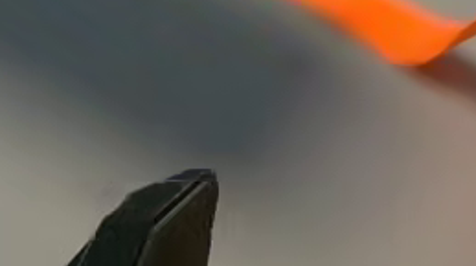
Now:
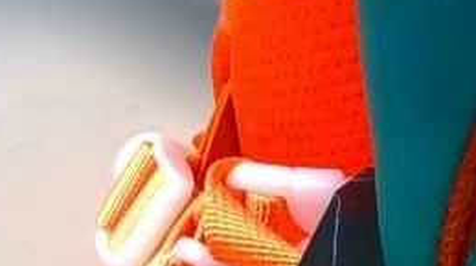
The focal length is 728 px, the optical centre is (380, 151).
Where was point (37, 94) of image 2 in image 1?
out of view
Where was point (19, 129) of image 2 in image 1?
out of view
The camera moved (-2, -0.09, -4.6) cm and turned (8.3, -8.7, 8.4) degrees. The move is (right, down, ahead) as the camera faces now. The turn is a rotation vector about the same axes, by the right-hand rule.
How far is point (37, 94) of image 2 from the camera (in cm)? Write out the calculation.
Same point in image 1: out of view, so can't triangulate
Depth by eye ≈ 29.8 cm
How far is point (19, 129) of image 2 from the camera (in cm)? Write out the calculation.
Same point in image 1: out of view, so can't triangulate
Depth by eye ≈ 28.3 cm
